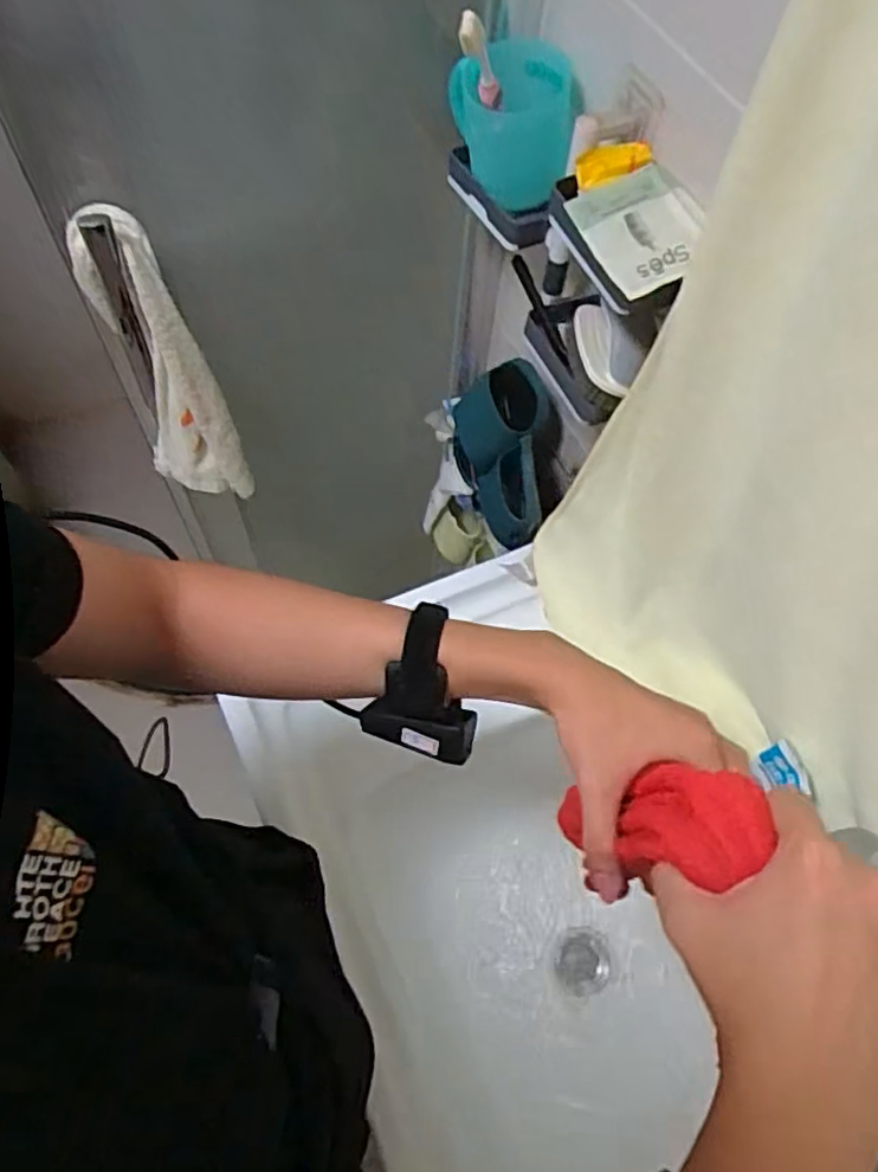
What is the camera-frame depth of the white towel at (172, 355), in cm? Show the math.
Edges: (93, 202), (218, 494)
Physical size parallel to the image plane ~ 34.6 cm
Size in the image = sqrt((218 - 93)**2 + (494 - 202)**2) = 318 px
Focal length ~ 750 px
Distance from the camera = focal length * physical size / size in the image = 750 * 34.6 / 318 = 81.6 cm
